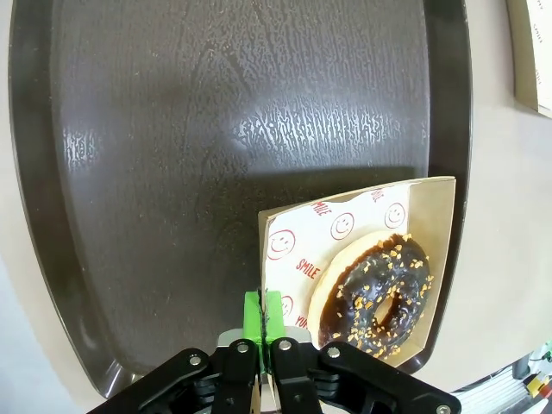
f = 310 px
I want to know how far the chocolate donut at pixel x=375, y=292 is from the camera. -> about 7.0 inches
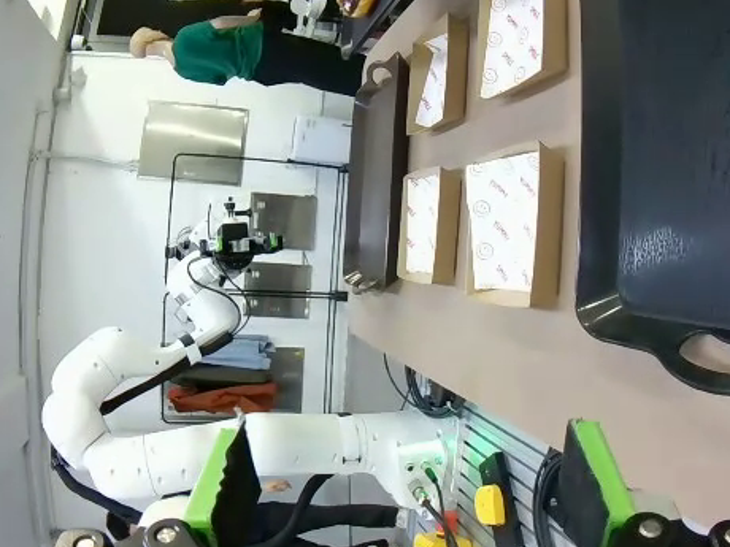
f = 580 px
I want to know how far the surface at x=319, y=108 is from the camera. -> about 169.1 inches
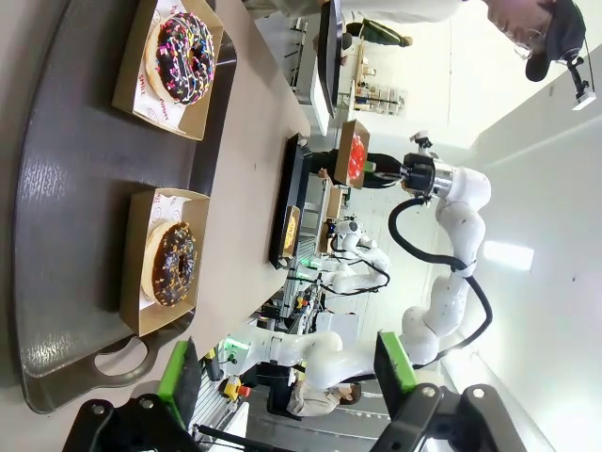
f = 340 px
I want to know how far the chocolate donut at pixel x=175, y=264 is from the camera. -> about 14.0 inches
